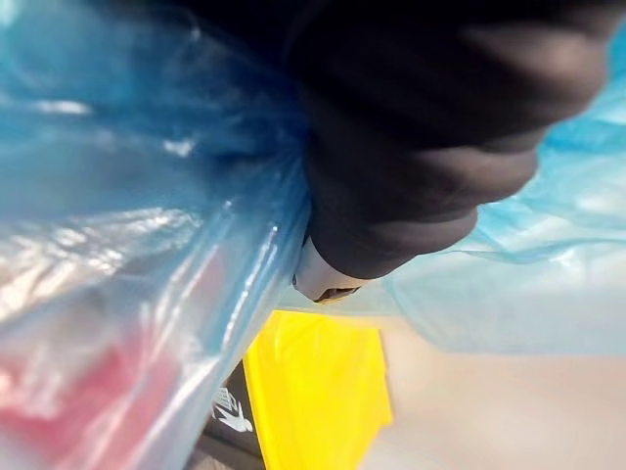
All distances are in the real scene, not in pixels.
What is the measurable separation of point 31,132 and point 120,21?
0.129 feet

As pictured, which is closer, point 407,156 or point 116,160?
point 407,156

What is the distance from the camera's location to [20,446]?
7.3cm

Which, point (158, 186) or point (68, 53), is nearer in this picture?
point (68, 53)

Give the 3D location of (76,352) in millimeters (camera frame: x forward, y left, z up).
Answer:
(87, 72, -32)

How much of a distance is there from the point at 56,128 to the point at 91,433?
84mm

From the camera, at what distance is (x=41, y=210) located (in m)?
0.084

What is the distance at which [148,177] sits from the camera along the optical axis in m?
0.096

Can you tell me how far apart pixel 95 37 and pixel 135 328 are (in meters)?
0.080

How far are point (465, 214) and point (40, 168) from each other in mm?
116

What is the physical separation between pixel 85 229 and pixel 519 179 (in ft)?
0.391

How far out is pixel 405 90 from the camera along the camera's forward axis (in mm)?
54

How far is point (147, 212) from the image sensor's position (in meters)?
0.098

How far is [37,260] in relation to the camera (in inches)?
3.32

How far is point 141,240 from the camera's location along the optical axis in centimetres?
9.7

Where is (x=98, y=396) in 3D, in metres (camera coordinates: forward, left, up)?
(0.086, 0.065, -0.044)

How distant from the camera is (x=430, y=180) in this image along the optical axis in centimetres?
6.2

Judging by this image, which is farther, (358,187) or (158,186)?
(158,186)

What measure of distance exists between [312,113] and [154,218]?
65mm

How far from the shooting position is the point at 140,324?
0.096 m

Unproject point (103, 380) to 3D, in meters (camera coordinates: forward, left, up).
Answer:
(0.088, 0.065, -0.040)
